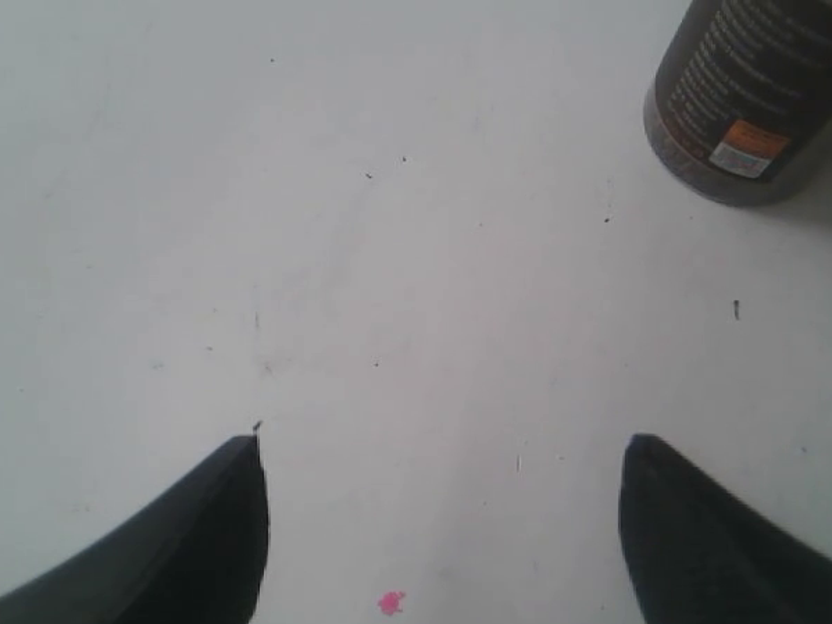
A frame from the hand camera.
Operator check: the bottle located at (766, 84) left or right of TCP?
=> right
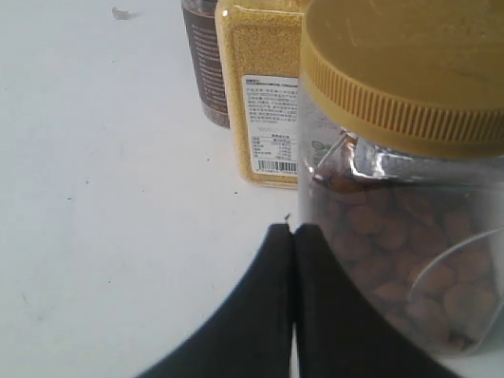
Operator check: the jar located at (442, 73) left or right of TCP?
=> right
